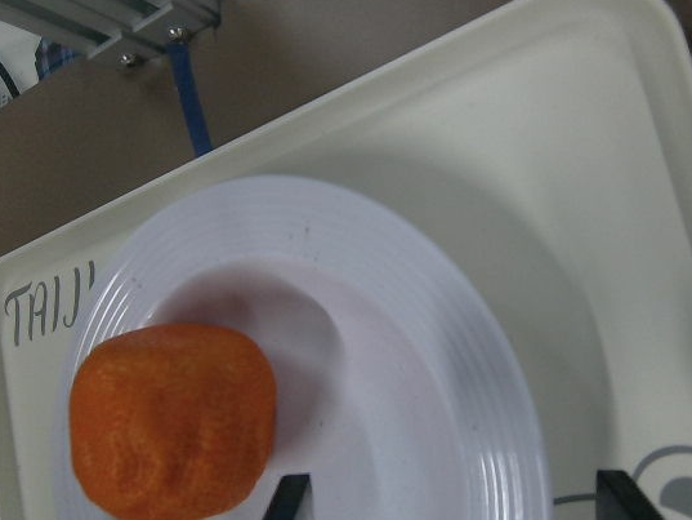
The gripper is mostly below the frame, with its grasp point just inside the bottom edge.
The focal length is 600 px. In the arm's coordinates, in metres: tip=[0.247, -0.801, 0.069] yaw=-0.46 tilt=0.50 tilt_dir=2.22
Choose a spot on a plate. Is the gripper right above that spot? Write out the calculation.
Plate: at (406, 412)
Going straight down, the gripper lands at: (507, 466)
Gap right in the image ≈ -0.040 m
Gap up in the image ≈ 0.017 m
Image right, in the arm's axes = (cos(yaw), sin(yaw)) = (cos(-0.46), sin(-0.46)) = (0.896, -0.444)
Image up, in the arm's axes = (-sin(yaw), cos(yaw)) = (0.444, 0.896)
Move = gap right * image right + gap up * image up = -0.040 * (0.896, -0.444) + 0.017 * (0.444, 0.896) = (-0.028, 0.033) m
Goal = tip + move = (0.247, -0.801) + (-0.028, 0.033) = (0.219, -0.768) m
Distance to move = sqrt((-0.028)^2 + 0.033^2) = 0.043 m
Lined up (within 0.02 m)? 0.043 >= 0.02, so no
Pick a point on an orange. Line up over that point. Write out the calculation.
Orange: at (174, 399)
Going straight down, the gripper lands at: (507, 466)
Gap right in the image ≈ -0.104 m
Gap up in the image ≈ 0.025 m
Image right, in the arm's axes = (cos(yaw), sin(yaw)) = (cos(-0.46), sin(-0.46)) = (0.896, -0.444)
Image up, in the arm's axes = (-sin(yaw), cos(yaw)) = (0.444, 0.896)
Move = gap right * image right + gap up * image up = -0.104 * (0.896, -0.444) + 0.025 * (0.444, 0.896) = (-0.082, 0.069) m
Goal = tip + move = (0.247, -0.801) + (-0.082, 0.069) = (0.165, -0.732) m
Distance to move = sqrt((-0.082)^2 + 0.069^2) = 0.107 m
Lined up before the move (within 0.02 m)? 0.107 >= 0.02, so no
